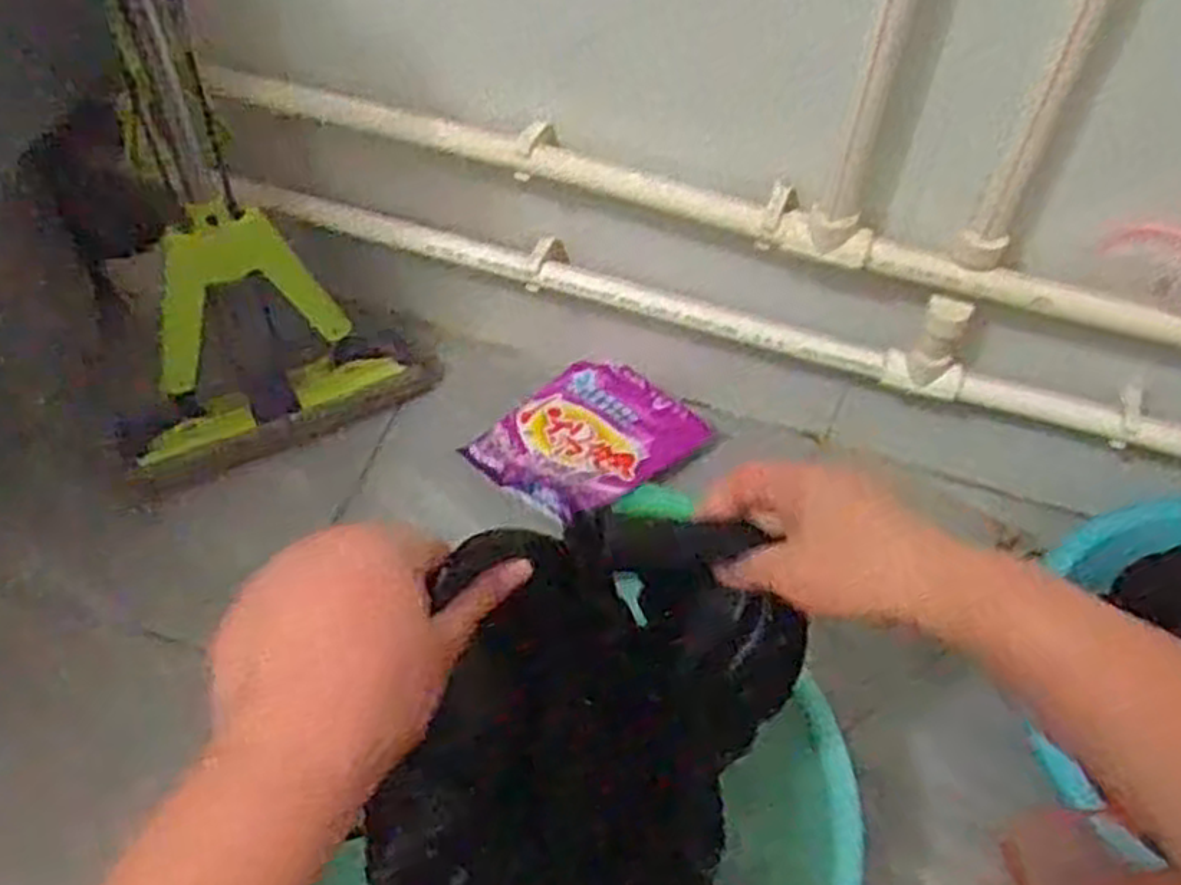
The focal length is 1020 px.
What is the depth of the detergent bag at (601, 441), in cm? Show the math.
Endpoints: (459, 450), (713, 431)
Actual span ≈ 24.2 cm
Span in pixels = √((713 - 459)² + (450 - 431)²) = 255 px
Depth = focal length · actual span / span in pixels = 1020 · 24.2 / 255 = 96.8 cm
